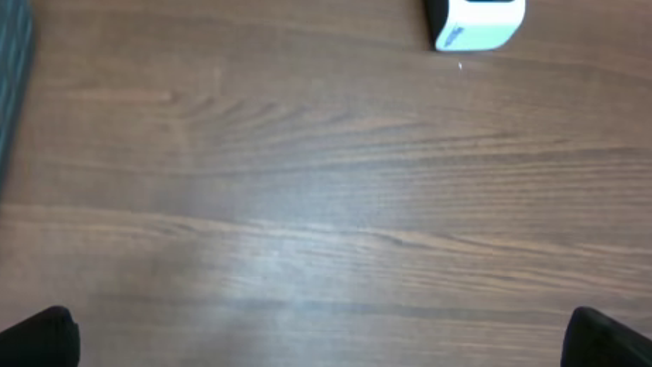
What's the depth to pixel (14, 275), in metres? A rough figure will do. 0.38 metres
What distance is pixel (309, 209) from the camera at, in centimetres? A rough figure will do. 45 centimetres
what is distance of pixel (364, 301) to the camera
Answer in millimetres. 442 millimetres
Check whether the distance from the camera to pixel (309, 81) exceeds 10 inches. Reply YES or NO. YES
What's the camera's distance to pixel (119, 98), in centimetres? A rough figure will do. 44 centimetres
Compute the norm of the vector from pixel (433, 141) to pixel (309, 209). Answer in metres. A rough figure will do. 0.16 metres
